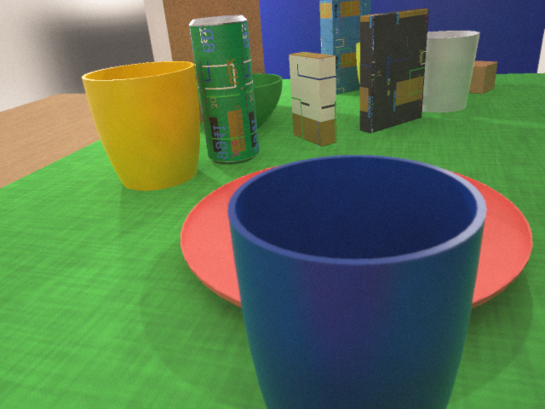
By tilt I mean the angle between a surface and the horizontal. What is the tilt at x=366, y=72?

90°

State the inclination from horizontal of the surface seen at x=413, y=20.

90°

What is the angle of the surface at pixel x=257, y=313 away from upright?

1°

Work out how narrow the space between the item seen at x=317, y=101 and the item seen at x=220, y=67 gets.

5.9 centimetres

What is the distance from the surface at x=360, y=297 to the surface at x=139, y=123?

31.1 centimetres

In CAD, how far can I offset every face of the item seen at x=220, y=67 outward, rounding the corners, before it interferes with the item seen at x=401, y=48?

12.5 centimetres

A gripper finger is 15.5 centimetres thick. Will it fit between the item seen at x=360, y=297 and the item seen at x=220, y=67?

yes

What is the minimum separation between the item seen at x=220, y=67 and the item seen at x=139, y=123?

0.5 centimetres

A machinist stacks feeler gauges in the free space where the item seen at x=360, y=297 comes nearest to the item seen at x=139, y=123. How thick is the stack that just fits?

24.6 centimetres

